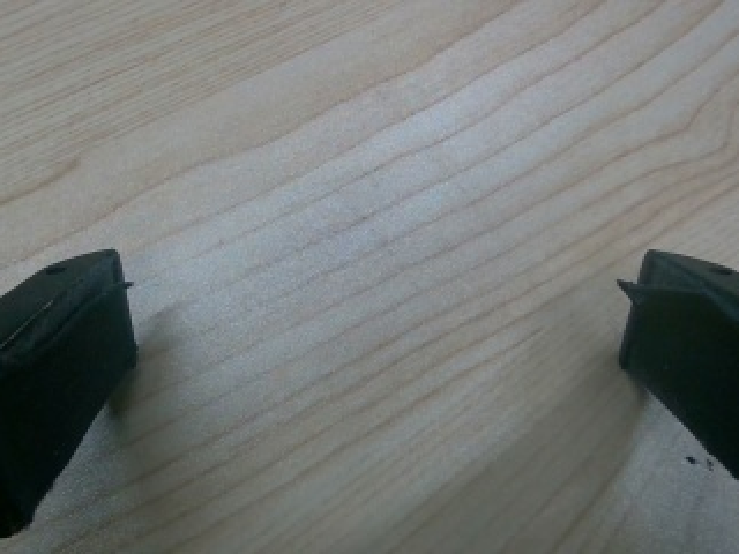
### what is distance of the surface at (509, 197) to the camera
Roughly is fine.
approx. 4 inches

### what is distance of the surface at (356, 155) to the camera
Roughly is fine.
approx. 5 inches

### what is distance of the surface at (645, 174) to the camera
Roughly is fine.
approx. 5 inches

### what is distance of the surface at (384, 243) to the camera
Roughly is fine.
approx. 4 inches

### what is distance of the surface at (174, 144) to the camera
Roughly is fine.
approx. 4 inches

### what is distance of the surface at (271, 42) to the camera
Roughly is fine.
approx. 5 inches

